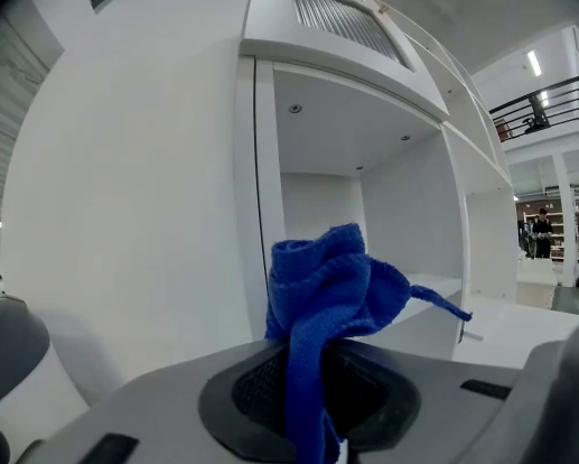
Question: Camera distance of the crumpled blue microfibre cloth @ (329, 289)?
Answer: 0.083m

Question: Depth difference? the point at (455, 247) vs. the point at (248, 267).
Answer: 0.074m

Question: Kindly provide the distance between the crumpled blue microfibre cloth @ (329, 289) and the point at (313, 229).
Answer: 0.286m

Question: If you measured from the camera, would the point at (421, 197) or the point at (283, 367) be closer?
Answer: the point at (283, 367)

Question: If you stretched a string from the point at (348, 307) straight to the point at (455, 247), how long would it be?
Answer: 0.238m

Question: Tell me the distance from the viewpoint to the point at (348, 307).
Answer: 0.080m

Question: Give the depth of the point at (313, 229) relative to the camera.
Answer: 0.365m

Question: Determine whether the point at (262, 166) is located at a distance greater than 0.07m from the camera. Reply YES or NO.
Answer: YES

